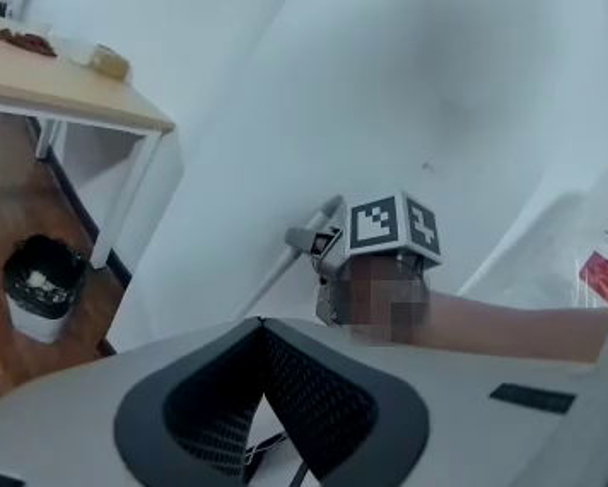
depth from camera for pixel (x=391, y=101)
Roughly 35.1 cm from the viewpoint.
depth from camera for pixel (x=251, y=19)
Roughly 58.9 cm from the viewpoint.
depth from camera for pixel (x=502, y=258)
Roughly 36.4 cm from the viewpoint.
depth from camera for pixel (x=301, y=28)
Roughly 35.3 cm from the viewpoint.
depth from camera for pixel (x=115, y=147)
Roughly 86.8 cm from the viewpoint.
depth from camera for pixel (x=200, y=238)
Roughly 50.6 cm from the viewpoint.
